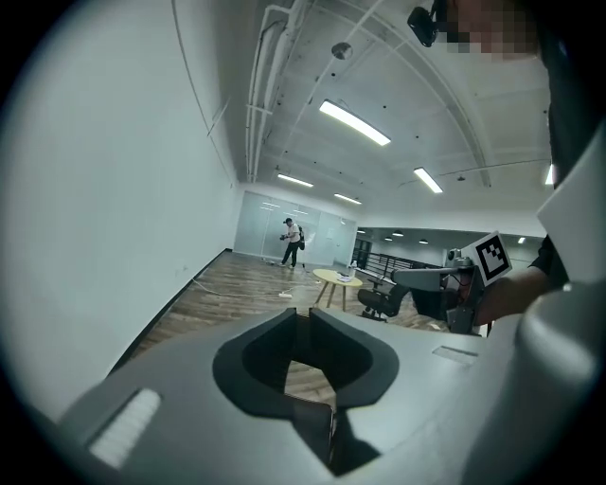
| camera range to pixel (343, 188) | 565 centimetres |
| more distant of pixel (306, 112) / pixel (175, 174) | Pixel (306, 112) |
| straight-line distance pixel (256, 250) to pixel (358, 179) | 453 centimetres |
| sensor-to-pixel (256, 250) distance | 509 centimetres |
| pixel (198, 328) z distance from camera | 108 centimetres |
